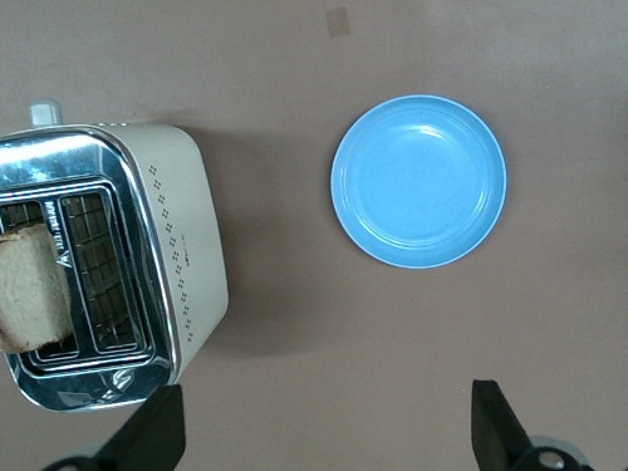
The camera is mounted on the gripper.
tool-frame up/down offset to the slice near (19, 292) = down by 2.4 cm
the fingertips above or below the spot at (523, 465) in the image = above
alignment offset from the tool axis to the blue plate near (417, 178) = right by 7.4 cm and up by 6.1 cm
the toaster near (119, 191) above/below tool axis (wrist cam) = up by 5.6 cm
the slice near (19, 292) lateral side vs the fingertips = left
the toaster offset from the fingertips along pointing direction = 23.6 cm
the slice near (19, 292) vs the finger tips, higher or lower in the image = higher
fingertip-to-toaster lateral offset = left by 18.7 cm
